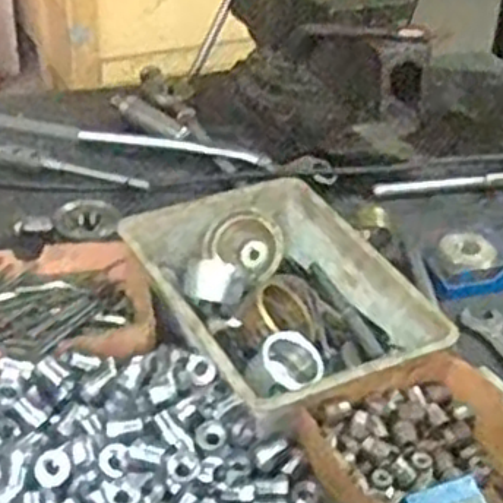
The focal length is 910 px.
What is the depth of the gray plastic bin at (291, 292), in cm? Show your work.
Edges: (118, 227), (458, 337)
Actual size: about 28.3 cm
Apparent size = sqrt((458 - 118)^2 + (337 - 227)^2) = 357 px
Distance from the camera = focal length * actual size / apparent size = 910 * 28.3 / 357 = 72.1 cm
